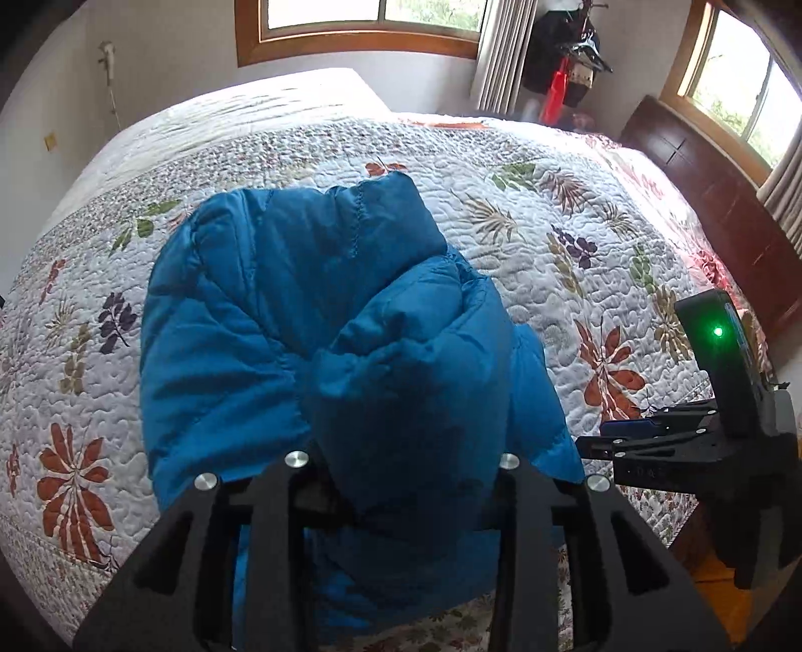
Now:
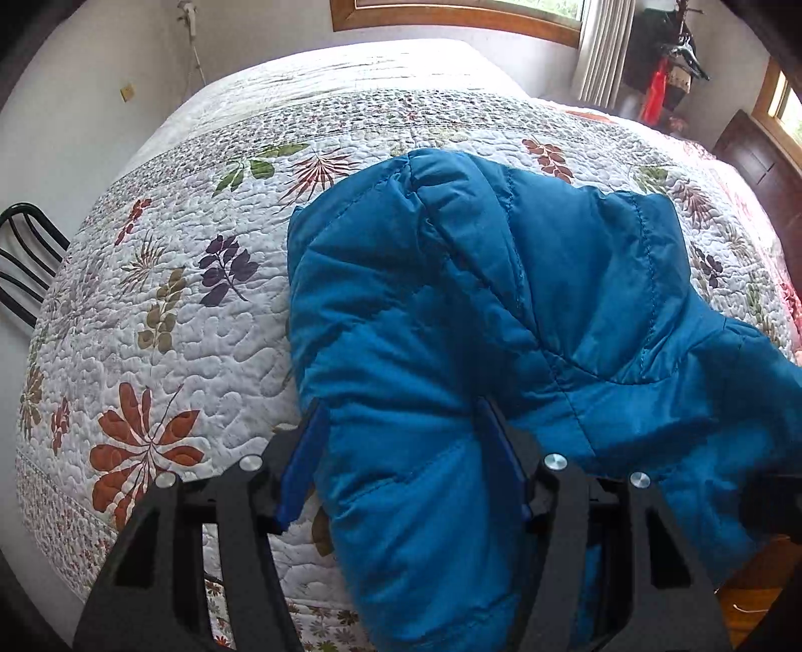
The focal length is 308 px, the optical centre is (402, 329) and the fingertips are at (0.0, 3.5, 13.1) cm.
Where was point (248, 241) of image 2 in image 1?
[131, 296]
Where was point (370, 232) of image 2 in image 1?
[169, 269]
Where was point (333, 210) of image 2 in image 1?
[162, 257]
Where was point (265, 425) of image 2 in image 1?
[142, 442]
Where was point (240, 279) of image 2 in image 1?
[125, 328]
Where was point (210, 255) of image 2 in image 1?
[106, 310]
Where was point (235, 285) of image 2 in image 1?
[122, 334]
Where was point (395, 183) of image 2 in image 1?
[186, 228]
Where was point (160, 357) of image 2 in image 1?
[76, 399]
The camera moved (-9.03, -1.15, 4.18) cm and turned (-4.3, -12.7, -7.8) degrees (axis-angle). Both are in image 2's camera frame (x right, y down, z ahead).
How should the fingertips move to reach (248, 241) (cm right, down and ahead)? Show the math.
In image 1: (131, 296)
Lens distortion: too large to triangulate
Estimated depth ≈ 25.9 cm
Right of the camera ≈ -14.7 cm
Down from the camera ≈ -8.3 cm
Offset = (right, down, depth) − fingertips = (-14.7, -8.3, 25.9) − (0.0, 3.5, 13.1) = (-14.7, -11.8, 12.8) cm
If I closed now, would that point be between the fingertips? no
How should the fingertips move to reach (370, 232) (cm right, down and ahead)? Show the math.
In image 1: (169, 269)
Lens distortion: too large to triangulate
Estimated depth ≈ 13.6 cm
Right of the camera = (x − centre x) × depth / focal length = (370 − 402) × 13.6 / 308 = -1.4 cm
Down from the camera = (y − centre y) × depth / focal length = (232 − 329) × 13.6 / 308 = -4.3 cm
Offset = (right, down, depth) − fingertips = (-1.4, -4.3, 13.6) − (0.0, 3.5, 13.1) = (-1.4, -7.8, 0.5) cm
If I closed now, would that point be between the fingertips? no
